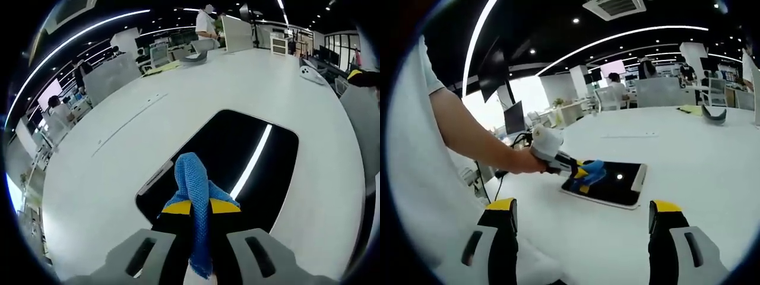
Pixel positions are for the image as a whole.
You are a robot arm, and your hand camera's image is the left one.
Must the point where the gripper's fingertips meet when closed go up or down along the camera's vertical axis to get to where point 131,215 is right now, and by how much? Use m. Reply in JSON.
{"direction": "down", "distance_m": 0.045}

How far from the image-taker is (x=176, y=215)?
7.6 centimetres

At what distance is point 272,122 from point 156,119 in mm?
242

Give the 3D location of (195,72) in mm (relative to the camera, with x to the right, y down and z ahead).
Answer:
(-10, -319, 486)

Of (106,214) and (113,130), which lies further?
(113,130)

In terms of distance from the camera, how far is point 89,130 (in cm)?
35.6

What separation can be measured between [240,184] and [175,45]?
17.696 feet

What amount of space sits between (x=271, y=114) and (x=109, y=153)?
1.151ft

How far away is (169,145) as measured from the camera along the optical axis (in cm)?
20.7

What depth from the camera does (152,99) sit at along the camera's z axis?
14.32 inches

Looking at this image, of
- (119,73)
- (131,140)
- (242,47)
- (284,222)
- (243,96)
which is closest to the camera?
(284,222)

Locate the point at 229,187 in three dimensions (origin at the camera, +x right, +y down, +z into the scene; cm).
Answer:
(3.7, 4.8, 13.6)

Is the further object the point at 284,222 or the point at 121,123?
the point at 121,123

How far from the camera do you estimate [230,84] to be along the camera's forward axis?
1.087 feet

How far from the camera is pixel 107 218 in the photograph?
0.130 m

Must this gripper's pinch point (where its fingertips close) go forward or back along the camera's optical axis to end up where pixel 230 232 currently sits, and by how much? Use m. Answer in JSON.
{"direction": "back", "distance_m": 0.068}

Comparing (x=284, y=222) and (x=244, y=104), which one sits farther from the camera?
(x=244, y=104)

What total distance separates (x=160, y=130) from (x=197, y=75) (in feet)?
1.077

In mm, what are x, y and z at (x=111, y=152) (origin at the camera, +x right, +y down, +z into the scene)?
(-189, 15, 231)

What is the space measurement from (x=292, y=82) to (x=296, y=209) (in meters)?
0.429

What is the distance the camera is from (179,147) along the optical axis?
200mm

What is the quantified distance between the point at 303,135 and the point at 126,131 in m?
0.378

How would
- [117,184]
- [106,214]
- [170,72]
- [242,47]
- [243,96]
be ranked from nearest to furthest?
[106,214]
[117,184]
[243,96]
[170,72]
[242,47]

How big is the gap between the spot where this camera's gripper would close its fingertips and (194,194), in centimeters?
2.3

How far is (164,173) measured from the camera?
0.542ft

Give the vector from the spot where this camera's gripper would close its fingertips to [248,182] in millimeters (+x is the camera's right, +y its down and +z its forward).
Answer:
(63, -7, 10)

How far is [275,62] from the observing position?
1.716 feet
